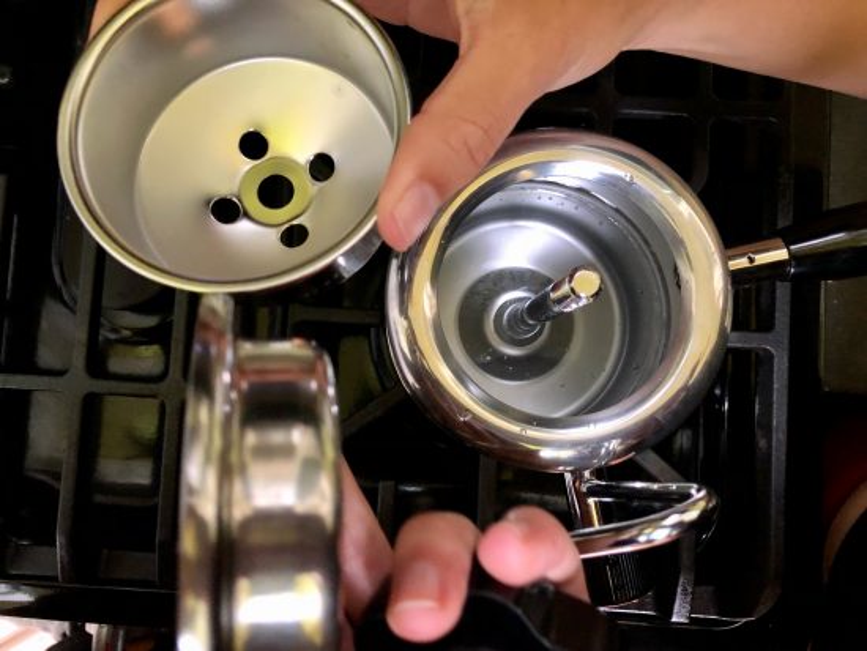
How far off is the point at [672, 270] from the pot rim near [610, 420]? I get 4.7cm.
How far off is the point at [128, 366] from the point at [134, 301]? I get 2.1cm.
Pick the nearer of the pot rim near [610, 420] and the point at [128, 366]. Closer: the pot rim near [610, 420]
